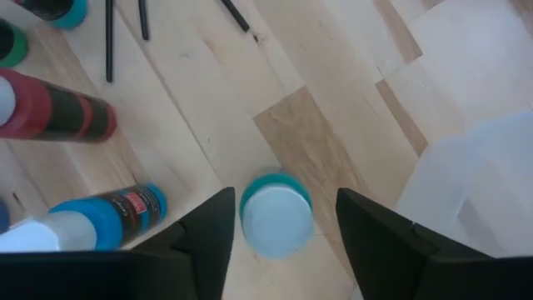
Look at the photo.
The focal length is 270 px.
gripper tip distance to the white cap seen at [276, 218] (centimetres)	1.3
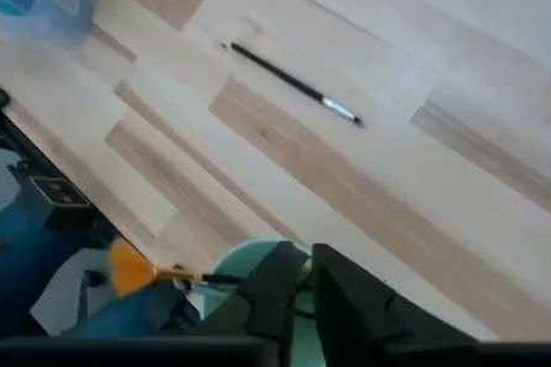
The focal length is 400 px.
gripper tip distance to the brush seen at [291, 82] (centimetres)	25.7
